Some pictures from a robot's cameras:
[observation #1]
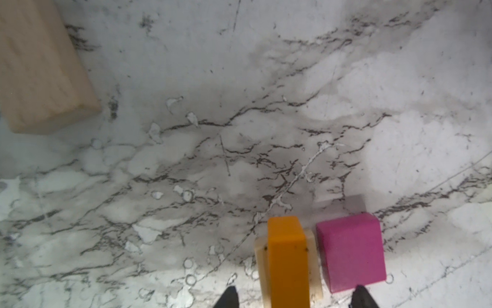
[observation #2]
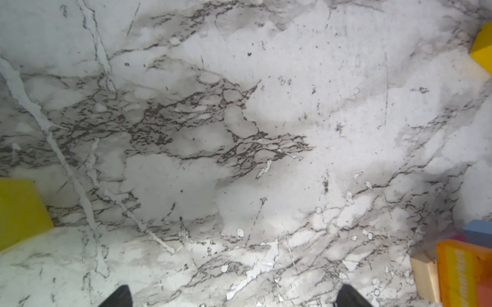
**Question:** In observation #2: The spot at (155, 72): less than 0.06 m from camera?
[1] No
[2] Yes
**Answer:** 1

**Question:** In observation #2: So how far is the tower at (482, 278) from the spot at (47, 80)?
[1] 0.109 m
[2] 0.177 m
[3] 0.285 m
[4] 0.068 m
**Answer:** 3

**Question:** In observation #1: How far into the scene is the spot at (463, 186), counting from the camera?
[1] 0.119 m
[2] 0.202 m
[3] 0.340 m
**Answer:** 1

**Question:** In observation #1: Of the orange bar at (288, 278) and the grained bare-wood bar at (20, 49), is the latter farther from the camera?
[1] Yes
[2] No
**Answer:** 1

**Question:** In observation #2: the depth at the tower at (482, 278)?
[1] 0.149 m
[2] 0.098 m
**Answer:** 1

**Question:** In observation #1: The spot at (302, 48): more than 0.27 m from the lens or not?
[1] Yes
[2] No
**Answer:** 2

